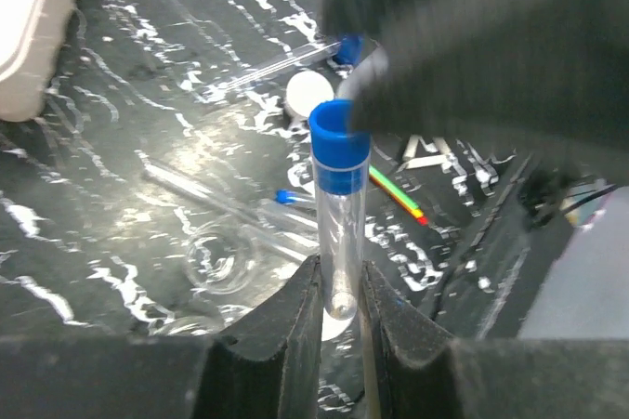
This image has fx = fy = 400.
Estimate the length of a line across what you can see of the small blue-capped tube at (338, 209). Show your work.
Real size ≈ 1.2 cm
Edge pixels: (316, 211), (365, 207)
Size in pixels = sqrt((365 - 316)^2 + (211 - 207)^2) = 49 px
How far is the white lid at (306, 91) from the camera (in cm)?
40.8
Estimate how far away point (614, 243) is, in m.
0.637
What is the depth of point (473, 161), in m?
0.526
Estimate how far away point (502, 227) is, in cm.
53.6
